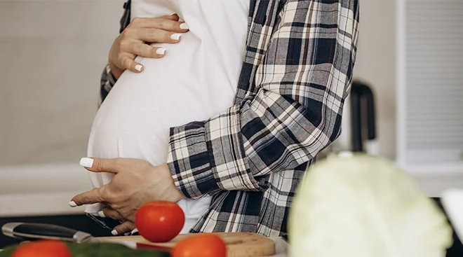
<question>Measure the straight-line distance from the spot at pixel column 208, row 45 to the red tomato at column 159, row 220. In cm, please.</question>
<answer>They're about 38.5 centimeters apart.</answer>
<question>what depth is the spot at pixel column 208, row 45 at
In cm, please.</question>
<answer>Depth: 164.0 centimeters.</answer>
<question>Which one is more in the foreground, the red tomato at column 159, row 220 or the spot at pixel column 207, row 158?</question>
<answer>The red tomato at column 159, row 220, it seems.</answer>
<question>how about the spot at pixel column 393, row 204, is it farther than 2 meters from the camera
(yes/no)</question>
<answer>no</answer>
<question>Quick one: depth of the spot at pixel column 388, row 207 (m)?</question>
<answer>Looks like 1.067 meters.</answer>
